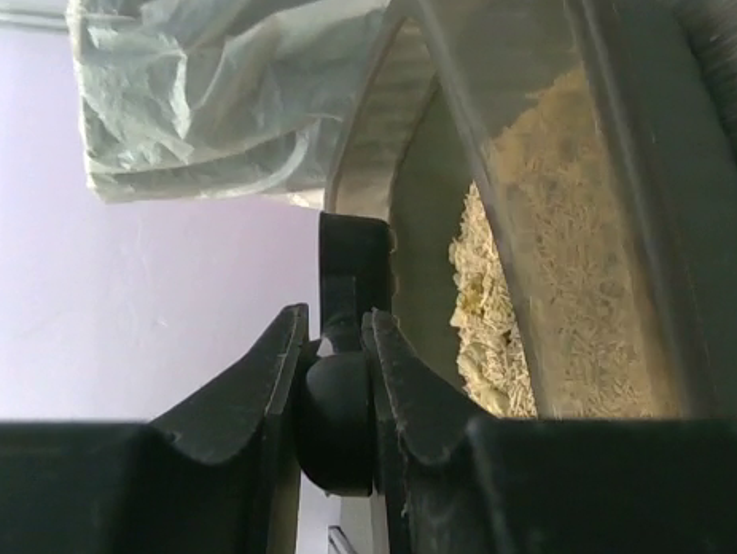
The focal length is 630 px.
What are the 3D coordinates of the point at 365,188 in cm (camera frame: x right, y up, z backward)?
(-0.2, 5.8, -41.0)

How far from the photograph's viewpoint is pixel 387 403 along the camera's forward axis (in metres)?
0.089

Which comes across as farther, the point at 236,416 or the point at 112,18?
the point at 112,18

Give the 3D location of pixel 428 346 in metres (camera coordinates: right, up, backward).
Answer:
(0.040, -0.045, -0.417)

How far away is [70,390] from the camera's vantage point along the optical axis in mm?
847

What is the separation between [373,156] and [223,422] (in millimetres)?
323

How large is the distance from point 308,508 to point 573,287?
833 millimetres

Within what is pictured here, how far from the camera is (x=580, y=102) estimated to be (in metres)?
0.202

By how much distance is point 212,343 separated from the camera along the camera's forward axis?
899 millimetres

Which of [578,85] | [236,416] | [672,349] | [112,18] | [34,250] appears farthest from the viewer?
[34,250]

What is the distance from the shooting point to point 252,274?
3.023 ft

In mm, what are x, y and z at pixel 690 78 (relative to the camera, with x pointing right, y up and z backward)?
(117, 72, -227)

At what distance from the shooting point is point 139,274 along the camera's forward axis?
0.883 metres

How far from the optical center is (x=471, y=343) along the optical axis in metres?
0.375

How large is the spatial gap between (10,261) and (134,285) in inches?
6.70

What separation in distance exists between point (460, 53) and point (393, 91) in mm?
114

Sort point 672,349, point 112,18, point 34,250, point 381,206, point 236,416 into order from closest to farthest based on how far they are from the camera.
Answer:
point 236,416, point 672,349, point 112,18, point 381,206, point 34,250

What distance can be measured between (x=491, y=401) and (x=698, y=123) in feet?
0.597

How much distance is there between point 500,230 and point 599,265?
30mm

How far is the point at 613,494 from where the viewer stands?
0.108 ft

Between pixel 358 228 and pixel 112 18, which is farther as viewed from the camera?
pixel 112 18

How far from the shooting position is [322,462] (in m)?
0.106

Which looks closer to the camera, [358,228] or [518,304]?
[518,304]
